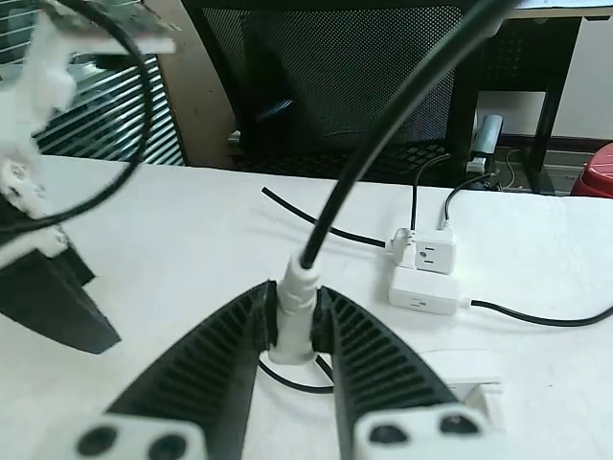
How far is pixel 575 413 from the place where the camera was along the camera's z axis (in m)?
0.244

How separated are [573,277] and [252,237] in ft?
0.887

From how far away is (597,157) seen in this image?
1131 millimetres

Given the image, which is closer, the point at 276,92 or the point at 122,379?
the point at 122,379

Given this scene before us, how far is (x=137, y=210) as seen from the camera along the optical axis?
1.516 feet

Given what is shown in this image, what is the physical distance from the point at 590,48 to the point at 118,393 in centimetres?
214.1

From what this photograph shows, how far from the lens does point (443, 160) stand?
28.99 inches

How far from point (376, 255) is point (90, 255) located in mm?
262

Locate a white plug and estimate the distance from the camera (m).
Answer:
(296, 336), 0.132 m

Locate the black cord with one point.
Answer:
(382,135)

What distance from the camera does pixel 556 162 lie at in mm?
1979

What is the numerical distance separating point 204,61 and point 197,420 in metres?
1.336

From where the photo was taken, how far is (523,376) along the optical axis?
266 mm

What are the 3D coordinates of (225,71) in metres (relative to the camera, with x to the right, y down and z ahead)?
(-0.164, -0.288, 0.785)

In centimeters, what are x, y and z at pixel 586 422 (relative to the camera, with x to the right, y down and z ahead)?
(15.0, 10.6, 23.9)

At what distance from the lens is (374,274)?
13.81 inches

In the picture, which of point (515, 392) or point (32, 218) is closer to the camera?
point (32, 218)

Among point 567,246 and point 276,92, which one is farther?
point 276,92

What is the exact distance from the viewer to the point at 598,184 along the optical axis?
3.523 ft
